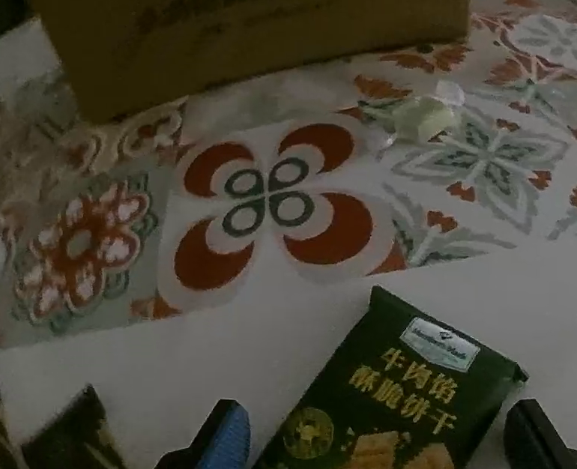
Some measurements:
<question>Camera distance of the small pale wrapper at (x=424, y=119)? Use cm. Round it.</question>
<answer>18cm or so.</answer>
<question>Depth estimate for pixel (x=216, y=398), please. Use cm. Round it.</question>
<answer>Pixel (x=216, y=398) sits about 13cm away.</answer>
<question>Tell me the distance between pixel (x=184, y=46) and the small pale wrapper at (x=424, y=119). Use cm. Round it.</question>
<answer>roughly 13cm</answer>
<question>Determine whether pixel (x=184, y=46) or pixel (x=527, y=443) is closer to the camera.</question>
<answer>I'd say pixel (x=527, y=443).</answer>
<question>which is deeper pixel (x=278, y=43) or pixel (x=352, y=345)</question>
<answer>That would be pixel (x=278, y=43).</answer>
